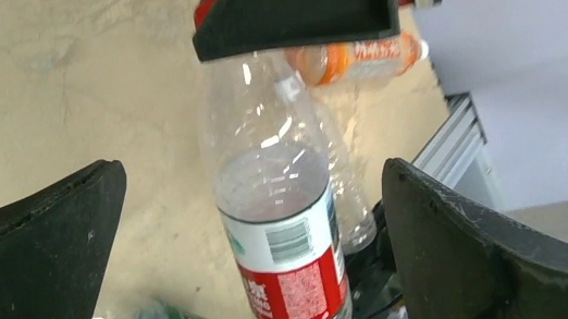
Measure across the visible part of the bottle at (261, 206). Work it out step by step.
Real span ~ 5.8 cm
Endpoints: (222, 218), (330, 187)
Span in the image = sqrt((330 - 222)**2 + (218 - 187)**2) = 112 px
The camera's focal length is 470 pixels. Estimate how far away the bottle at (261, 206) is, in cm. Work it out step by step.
Distance from the camera = focal length * real span / span in the image = 470 * 5.8 / 112 = 24.3 cm
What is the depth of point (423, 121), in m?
0.708
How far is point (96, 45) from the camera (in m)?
0.412
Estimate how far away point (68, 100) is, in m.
0.394
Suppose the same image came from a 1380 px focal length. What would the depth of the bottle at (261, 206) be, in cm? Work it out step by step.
Distance from the camera = focal length * real span / span in the image = 1380 * 5.8 / 112 = 71.5 cm
